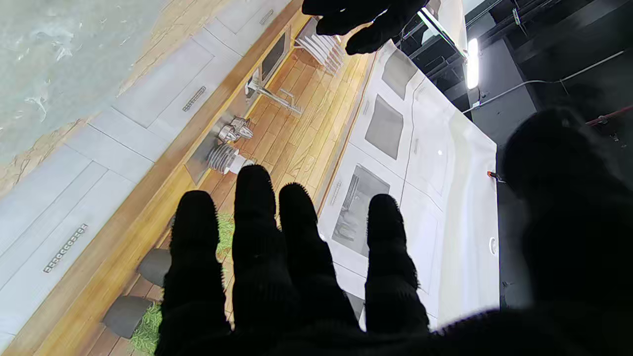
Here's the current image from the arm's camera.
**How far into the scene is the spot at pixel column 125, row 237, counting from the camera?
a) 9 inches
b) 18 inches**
b

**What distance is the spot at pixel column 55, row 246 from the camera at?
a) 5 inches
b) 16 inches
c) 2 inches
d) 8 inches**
b

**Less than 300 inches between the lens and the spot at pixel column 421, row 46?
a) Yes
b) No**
a

